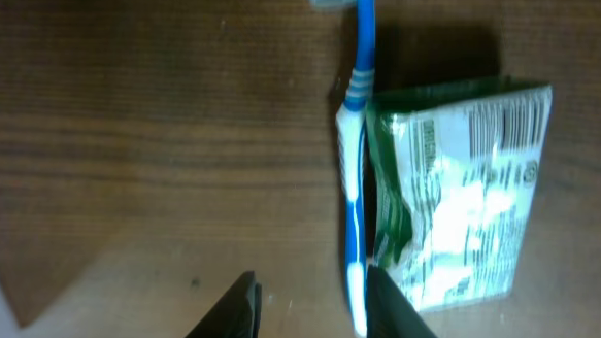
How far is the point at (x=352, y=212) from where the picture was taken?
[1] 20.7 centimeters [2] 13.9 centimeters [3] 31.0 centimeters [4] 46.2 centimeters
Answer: 2
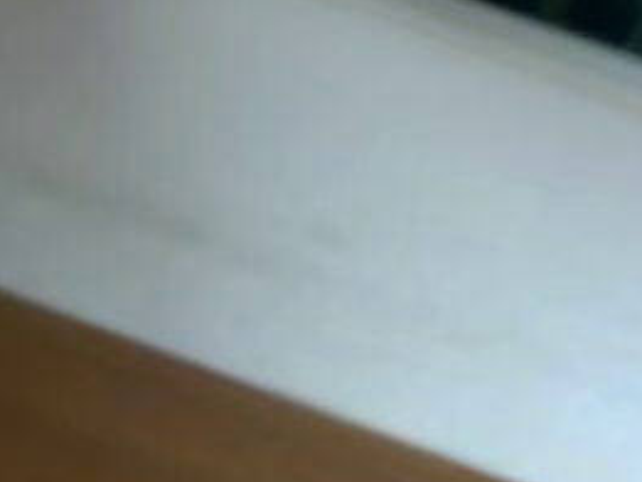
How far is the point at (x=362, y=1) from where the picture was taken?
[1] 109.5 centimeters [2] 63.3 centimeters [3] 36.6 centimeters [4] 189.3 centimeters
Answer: 2
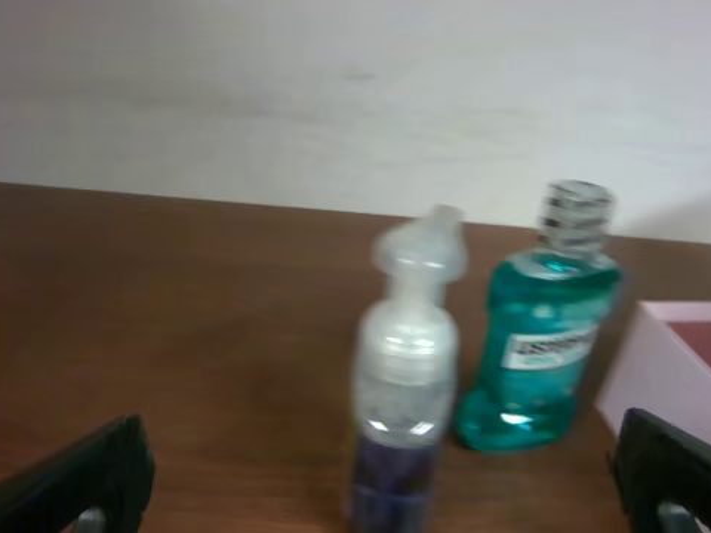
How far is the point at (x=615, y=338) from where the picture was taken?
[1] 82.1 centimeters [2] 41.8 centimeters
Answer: 2
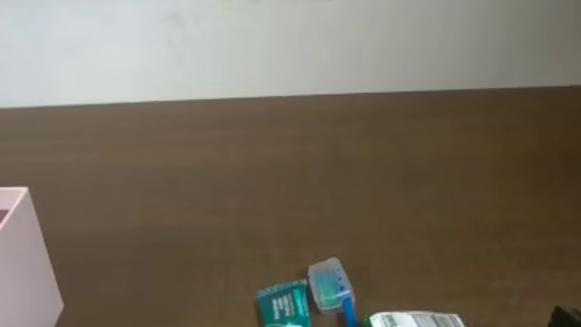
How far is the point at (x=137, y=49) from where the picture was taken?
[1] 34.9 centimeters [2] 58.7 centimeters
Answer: 2
